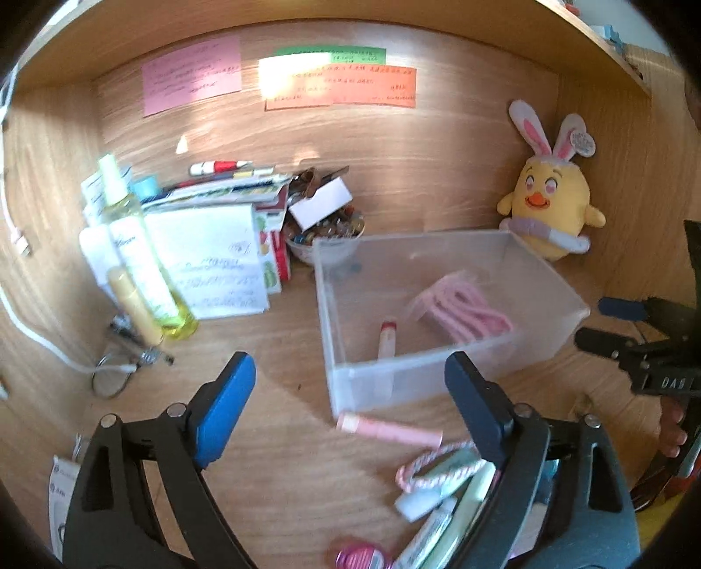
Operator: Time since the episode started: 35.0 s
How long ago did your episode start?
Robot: 35.0 seconds ago
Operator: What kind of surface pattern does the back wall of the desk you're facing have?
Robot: It has a light brown wood-grain pattern.
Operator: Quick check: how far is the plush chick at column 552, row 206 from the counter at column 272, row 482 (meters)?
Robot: Approx. 0.482 m
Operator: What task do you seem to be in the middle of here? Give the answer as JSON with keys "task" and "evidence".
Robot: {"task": "probably tidying small items into a container", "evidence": "an open see-through box already holds a couple of things while other small items lie loose in front of it"}
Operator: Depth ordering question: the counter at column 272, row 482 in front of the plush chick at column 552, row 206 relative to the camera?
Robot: Yes
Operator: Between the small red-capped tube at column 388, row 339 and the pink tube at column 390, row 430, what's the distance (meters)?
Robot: Approx. 0.088 m
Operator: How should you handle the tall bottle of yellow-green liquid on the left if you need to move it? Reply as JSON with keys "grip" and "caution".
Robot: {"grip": "hold it firmly around the body and keep it upright", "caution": "avoid pressing the top or tipping it, since it holds liquid"}
